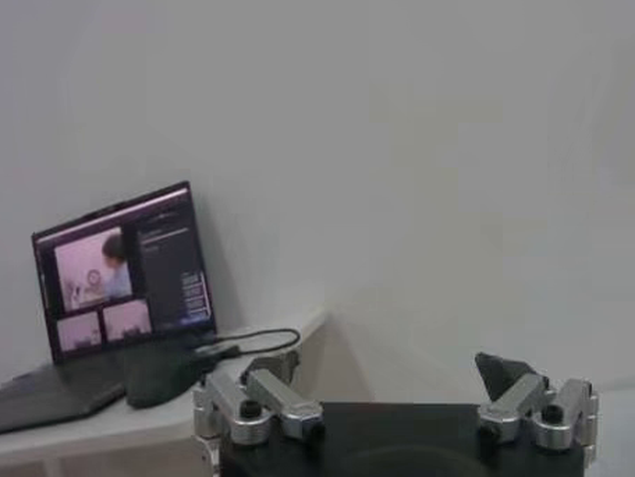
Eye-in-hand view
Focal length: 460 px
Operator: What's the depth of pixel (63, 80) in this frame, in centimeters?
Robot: 91.9
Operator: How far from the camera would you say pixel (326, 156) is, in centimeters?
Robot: 72.8
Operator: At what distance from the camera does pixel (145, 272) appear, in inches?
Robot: 33.0
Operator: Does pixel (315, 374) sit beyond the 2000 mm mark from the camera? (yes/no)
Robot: No
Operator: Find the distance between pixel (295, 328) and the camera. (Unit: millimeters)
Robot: 669
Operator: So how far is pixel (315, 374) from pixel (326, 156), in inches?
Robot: 14.1
